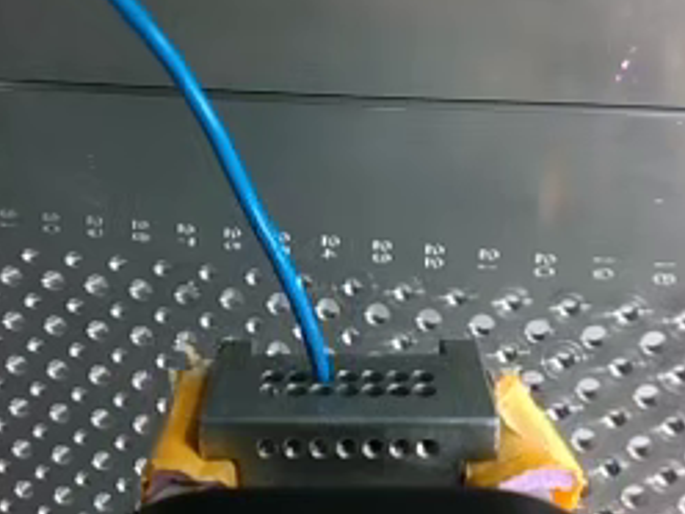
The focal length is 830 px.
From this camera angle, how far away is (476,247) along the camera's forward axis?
0.306 meters

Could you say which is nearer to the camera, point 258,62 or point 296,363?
point 296,363

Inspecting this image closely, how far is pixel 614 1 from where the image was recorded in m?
0.278

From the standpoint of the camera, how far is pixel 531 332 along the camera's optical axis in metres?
0.310

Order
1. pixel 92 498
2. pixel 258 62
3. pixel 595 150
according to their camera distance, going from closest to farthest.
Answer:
1. pixel 595 150
2. pixel 258 62
3. pixel 92 498

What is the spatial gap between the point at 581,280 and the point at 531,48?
8.3 centimetres

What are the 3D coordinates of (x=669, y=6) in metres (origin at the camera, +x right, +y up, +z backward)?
(0.106, 0.081, -0.274)

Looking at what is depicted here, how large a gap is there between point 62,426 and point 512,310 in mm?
204

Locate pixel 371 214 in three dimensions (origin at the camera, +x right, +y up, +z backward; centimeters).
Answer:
(1.1, 1.6, -31.3)

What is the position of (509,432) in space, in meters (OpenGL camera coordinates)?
(0.023, -0.025, -0.117)

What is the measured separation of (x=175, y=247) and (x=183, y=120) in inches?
2.00

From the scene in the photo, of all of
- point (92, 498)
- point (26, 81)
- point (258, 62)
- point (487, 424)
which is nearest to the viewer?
point (487, 424)

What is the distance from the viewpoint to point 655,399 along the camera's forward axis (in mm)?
302

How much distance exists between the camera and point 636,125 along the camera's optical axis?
0.284m

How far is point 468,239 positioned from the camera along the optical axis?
30.6 cm

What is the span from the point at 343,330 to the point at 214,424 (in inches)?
8.40

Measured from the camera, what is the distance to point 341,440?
11.3 cm

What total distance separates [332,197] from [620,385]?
0.126m

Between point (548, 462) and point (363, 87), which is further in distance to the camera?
point (363, 87)

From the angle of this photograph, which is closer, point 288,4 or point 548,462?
point 548,462

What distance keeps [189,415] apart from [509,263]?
0.202 metres

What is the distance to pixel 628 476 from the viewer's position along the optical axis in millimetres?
310

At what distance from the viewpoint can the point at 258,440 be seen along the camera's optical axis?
0.372ft
